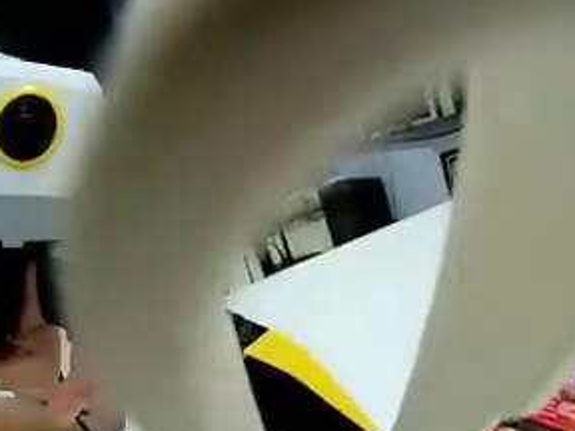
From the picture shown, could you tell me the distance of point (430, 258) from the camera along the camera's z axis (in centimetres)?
55.2

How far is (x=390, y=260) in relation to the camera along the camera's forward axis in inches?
23.15

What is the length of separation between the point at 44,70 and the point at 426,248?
1.821 feet

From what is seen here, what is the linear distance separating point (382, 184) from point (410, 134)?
1.335 feet

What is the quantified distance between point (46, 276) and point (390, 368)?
28.7 centimetres

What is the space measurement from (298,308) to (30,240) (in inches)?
16.64

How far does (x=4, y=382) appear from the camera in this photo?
14.5 cm

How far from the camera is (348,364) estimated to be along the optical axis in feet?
1.202

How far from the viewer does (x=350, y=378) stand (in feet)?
1.118

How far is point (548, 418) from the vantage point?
19.7 centimetres

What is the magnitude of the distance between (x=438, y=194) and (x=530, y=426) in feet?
7.058

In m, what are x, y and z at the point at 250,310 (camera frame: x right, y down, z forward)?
(-0.052, 0.131, 0.575)

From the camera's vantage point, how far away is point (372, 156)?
2726 millimetres

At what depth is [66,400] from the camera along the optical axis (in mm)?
137

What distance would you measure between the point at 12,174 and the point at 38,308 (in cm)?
6.3

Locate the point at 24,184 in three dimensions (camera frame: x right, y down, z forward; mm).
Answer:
(-90, -13, 124)

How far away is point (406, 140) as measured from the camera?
8.276 ft

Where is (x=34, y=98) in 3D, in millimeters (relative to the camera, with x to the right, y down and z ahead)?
(-85, -41, 119)
